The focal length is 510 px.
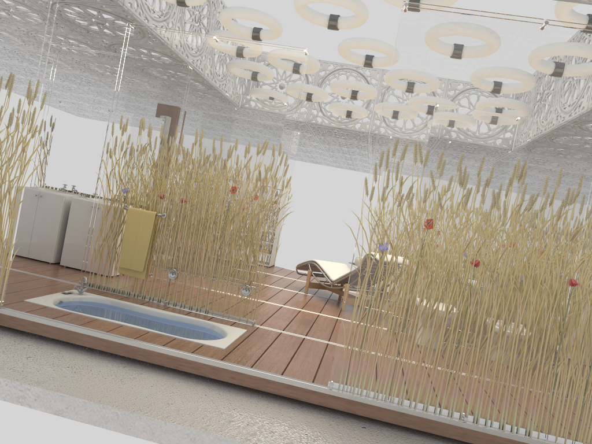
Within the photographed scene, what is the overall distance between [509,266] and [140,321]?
9.63 feet

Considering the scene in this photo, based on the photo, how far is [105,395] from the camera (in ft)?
10.00

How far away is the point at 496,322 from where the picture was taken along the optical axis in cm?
325

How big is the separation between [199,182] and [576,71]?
10.5 feet

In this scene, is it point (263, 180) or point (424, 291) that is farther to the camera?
point (263, 180)

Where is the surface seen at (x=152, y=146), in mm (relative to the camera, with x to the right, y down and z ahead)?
(-1380, -724, 4923)

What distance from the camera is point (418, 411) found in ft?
10.9

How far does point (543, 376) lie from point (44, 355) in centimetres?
327

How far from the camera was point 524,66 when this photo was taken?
10.6 ft

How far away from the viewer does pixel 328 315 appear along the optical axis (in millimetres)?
5971

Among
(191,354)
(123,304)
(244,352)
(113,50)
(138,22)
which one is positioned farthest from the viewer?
(113,50)

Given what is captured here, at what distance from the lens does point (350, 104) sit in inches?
346

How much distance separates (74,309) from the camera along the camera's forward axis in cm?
431

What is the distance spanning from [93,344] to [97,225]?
165 cm

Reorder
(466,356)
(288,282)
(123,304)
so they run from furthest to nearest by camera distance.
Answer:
(288,282)
(123,304)
(466,356)

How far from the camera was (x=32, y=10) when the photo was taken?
3749 mm

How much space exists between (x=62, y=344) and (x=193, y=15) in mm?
4719

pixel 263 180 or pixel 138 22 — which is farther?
pixel 138 22

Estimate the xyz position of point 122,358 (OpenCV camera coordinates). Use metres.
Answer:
(-1.26, 0.99, 3.72)

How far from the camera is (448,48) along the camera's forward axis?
3304 millimetres

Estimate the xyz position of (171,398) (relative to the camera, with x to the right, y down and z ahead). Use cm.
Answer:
(-77, 110, 320)

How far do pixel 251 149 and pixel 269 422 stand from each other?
254 cm

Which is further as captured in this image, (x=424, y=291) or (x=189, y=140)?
(x=189, y=140)
